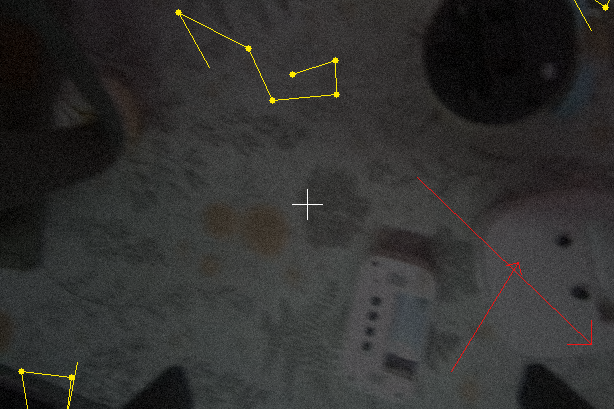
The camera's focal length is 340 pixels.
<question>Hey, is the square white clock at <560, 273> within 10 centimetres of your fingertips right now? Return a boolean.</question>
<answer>false</answer>
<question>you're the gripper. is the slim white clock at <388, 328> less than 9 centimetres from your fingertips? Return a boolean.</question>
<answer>false</answer>
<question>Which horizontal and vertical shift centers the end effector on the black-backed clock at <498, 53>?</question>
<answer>right by 8.2 centimetres, then up by 6.7 centimetres</answer>
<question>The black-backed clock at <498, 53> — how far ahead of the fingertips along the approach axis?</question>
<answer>15.2 centimetres</answer>
